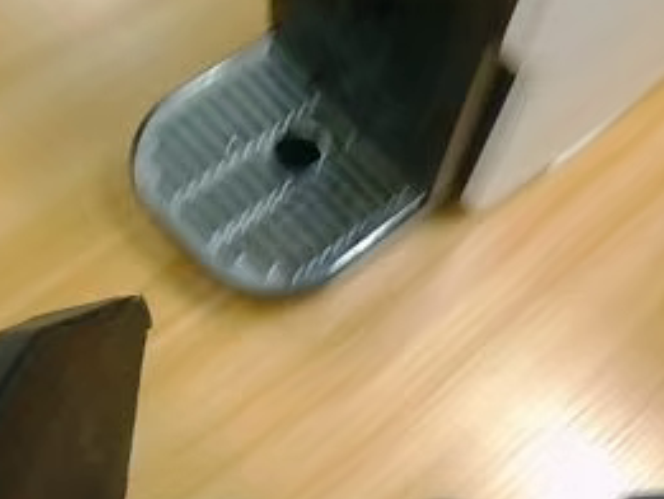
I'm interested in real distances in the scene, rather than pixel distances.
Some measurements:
Straight-line distance, the spot at pixel x=105, y=59 to the spot at pixel x=108, y=222? A rough figure will do. Spell it out.
Three inches.
Estimate the camera's range to the spot at pixel x=105, y=59. A rough figure will do. Spell it out.
Twelve inches.
Using depth, how far is the spot at pixel x=576, y=408 from the spot at pixel x=548, y=240? A rough figure will do. Spell it out.
Three inches.
What's the straight distance from the spot at pixel x=301, y=268 over to the spot at pixel x=286, y=64? A rough figure will do. Spell it out.
Three inches.
Compute the depth of the spot at pixel x=108, y=222 in camera coordinates. A rough figure will do. Spell it out.
Eleven inches.
How far does the camera sit from the spot at pixel x=309, y=314? A rough figure will do. Spell it out.
Eleven inches.
Say whether the spot at pixel x=301, y=268 sits closer to the lens than the spot at pixel x=548, y=240 does. Reply YES or NO.
YES.
Is distance camera to the spot at pixel x=576, y=408 smaller than 5 inches? Reply YES or NO.
NO.
